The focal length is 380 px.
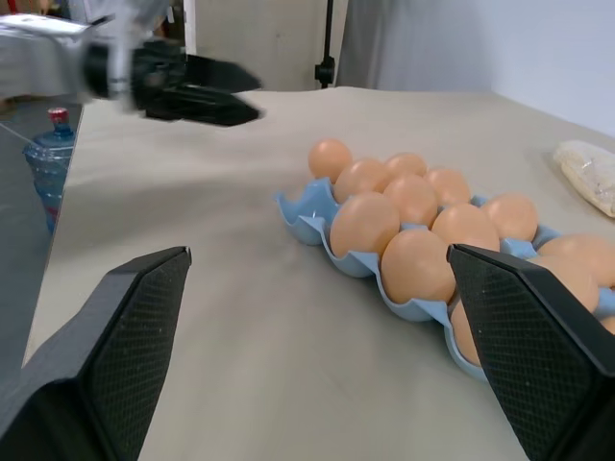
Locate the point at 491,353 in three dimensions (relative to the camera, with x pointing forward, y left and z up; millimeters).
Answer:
(82, -41, -27)

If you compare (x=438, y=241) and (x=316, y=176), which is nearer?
(x=438, y=241)

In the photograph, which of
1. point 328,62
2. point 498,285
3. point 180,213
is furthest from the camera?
point 328,62

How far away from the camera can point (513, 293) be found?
7.4 centimetres

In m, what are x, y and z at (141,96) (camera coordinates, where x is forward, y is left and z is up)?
(0.274, 0.116, 0.097)

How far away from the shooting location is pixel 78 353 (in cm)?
5.8

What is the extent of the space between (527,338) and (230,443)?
135 mm

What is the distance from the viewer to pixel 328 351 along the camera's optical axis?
207 millimetres

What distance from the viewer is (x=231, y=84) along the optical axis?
33.9 cm

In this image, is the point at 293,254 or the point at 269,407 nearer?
the point at 269,407

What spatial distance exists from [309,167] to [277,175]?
0.034 metres

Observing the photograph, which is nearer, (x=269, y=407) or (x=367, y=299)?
(x=269, y=407)

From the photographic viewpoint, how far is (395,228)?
9.73 inches

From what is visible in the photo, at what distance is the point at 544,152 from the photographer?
0.547 metres

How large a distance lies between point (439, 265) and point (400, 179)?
8.7 cm

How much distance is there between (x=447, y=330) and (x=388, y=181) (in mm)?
142

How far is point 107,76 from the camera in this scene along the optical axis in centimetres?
27.1

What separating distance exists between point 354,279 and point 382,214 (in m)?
0.049

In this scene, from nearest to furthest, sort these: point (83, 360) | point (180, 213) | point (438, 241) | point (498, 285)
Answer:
point (83, 360)
point (498, 285)
point (438, 241)
point (180, 213)

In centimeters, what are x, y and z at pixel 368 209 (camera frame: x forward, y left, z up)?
(24.9, -4.4, 1.3)

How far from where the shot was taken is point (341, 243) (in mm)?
247

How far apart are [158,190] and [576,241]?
32.1 cm

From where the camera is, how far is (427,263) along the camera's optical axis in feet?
0.706
